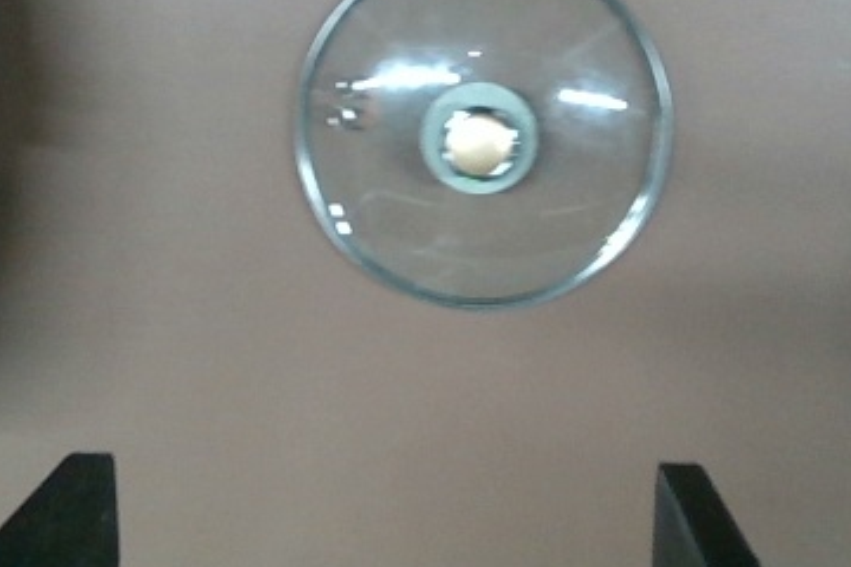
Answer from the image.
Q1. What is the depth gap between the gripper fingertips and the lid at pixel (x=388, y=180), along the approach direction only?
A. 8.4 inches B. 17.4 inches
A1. B

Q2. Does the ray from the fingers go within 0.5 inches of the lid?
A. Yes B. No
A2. B

